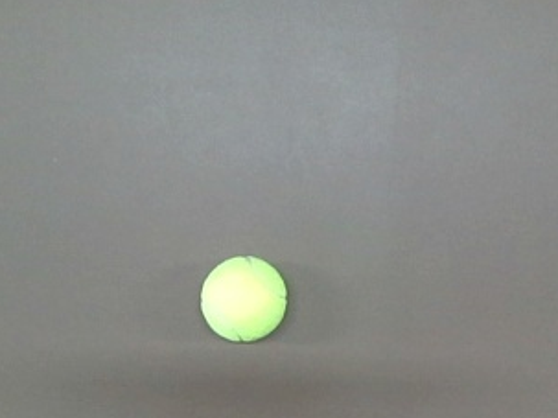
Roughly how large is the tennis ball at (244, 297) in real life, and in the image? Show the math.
True size ≈ 6.4 cm
Edges: (244, 256), (244, 341)
Apparent size = 341 - 256 = 85 px
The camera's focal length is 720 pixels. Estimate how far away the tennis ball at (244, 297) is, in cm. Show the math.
Distance from the camera = focal length × true size / apparent size = 720 × 6.4 / 85 = 54.2 cm
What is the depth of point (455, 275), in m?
0.588
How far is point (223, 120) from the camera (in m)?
0.570
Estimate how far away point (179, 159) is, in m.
0.572
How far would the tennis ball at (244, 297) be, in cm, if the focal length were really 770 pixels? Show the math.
Distance from the camera = focal length × true size / apparent size = 770 × 6.4 / 85 = 58.0 cm
